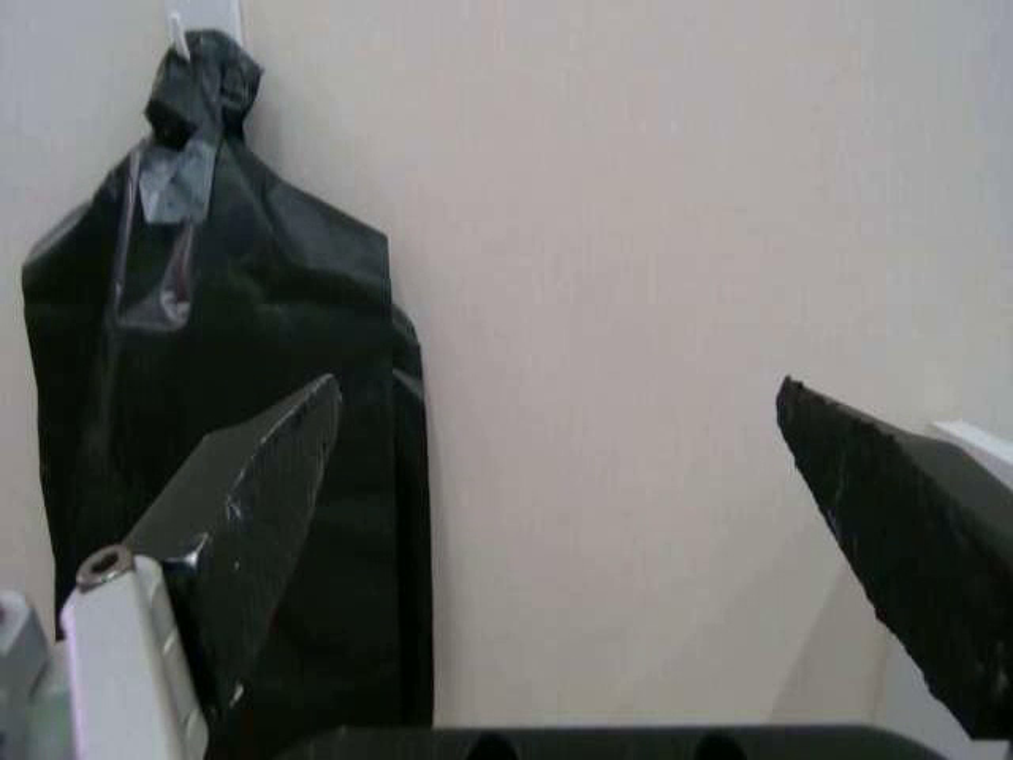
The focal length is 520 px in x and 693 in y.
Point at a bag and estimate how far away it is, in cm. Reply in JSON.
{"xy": [198, 292], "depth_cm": 34.1}
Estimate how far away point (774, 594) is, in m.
0.450
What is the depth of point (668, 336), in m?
0.410
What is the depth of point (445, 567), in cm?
44.7
